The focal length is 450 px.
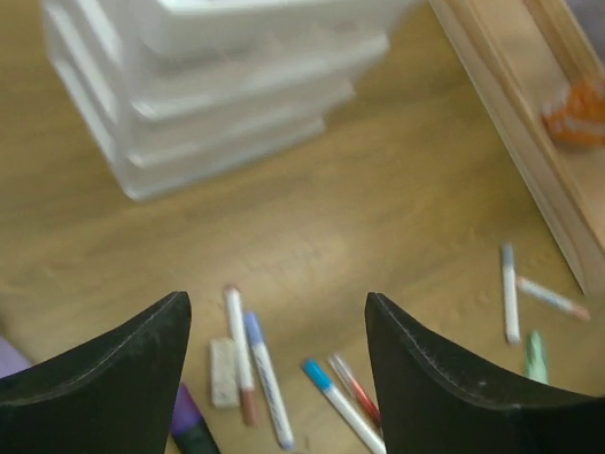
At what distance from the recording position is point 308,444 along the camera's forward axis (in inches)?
15.42

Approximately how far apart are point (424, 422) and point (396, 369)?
2.1 centimetres

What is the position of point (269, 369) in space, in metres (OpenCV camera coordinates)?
(-0.029, 0.126, 0.391)

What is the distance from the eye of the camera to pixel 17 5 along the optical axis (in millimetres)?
428

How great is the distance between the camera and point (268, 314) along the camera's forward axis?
419mm

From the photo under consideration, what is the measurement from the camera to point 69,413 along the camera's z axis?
0.068m

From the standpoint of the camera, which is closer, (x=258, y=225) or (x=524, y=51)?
(x=258, y=225)

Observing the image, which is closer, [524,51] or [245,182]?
[245,182]

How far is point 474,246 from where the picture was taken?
55.2 cm

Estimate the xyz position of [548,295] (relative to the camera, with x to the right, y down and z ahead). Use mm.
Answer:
(309, 87, 563)

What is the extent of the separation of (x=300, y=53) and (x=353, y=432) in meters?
0.331

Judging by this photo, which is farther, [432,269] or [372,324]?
[432,269]

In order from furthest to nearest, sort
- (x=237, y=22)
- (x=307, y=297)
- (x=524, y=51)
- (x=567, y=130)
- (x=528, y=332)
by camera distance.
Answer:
1. (x=524, y=51)
2. (x=567, y=130)
3. (x=528, y=332)
4. (x=307, y=297)
5. (x=237, y=22)

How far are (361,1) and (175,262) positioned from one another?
0.843 ft

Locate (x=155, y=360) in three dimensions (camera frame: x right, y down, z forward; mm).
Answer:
(-36, 33, 109)

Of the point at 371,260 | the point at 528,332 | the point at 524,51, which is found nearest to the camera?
the point at 371,260

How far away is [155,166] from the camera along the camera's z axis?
14.40 inches

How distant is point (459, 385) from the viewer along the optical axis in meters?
0.073

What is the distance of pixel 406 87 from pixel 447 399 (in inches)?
23.04

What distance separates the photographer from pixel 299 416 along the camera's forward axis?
1.303 ft

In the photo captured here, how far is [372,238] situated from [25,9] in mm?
412

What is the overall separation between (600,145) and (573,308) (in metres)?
0.242

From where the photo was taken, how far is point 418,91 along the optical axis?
1.998 feet
